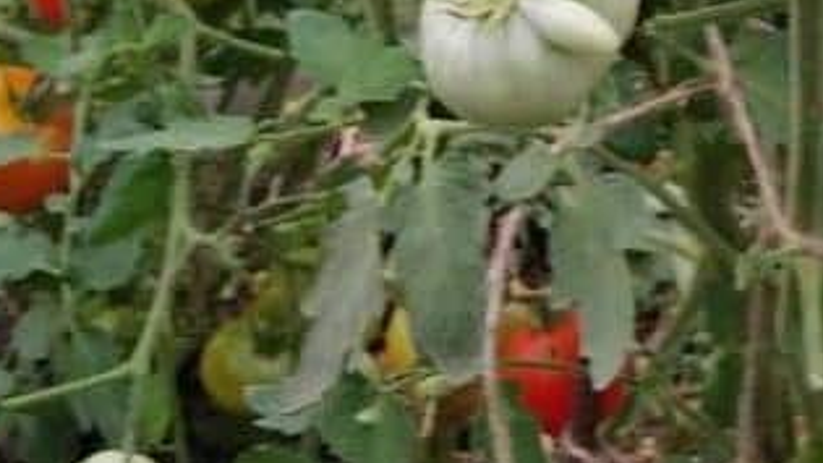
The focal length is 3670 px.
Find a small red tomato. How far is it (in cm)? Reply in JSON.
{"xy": [549, 372], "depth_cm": 146.6}
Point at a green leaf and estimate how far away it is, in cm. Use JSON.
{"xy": [335, 307], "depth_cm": 126.0}
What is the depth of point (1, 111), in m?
1.696
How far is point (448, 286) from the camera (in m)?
1.222
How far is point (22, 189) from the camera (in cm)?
169.2
